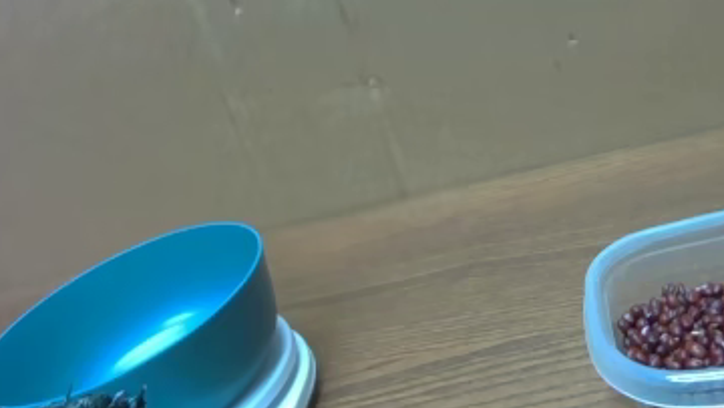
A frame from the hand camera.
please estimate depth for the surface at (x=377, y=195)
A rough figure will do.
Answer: around 26 in
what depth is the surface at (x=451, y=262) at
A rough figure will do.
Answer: around 20 in
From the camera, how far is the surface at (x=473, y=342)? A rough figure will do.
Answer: around 16 in
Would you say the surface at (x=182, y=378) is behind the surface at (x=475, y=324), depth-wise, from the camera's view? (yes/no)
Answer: no
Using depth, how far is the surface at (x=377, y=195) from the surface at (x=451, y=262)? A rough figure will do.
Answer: around 7 in
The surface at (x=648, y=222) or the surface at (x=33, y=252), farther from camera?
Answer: the surface at (x=33, y=252)
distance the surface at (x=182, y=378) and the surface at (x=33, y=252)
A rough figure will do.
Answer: around 22 in
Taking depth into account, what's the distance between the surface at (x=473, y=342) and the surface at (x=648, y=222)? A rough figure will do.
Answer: around 7 in
